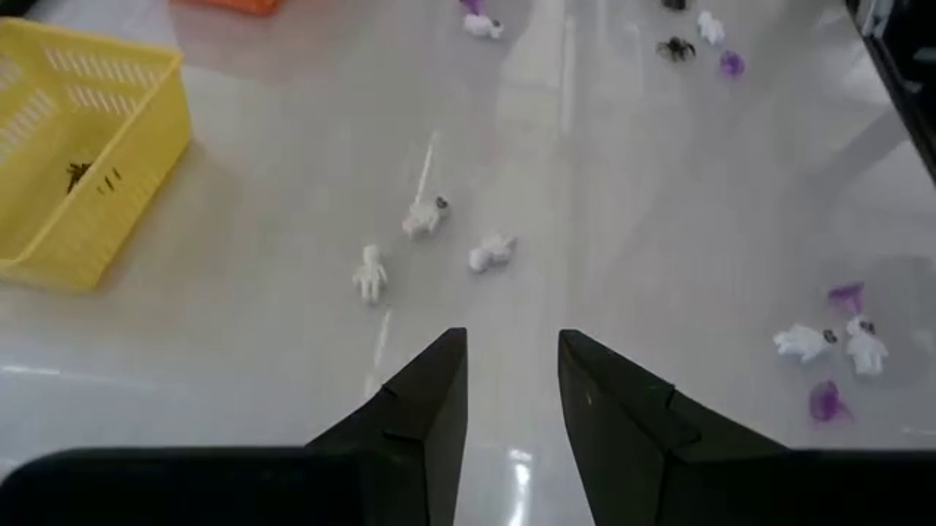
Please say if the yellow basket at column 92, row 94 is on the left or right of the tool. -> Left.
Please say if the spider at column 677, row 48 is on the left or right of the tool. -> Right.
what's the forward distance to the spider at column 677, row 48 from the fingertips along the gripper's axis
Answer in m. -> About 0.360 m.
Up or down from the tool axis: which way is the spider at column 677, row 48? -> Up.
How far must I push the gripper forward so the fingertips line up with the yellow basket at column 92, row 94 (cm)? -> About 22.9 cm.
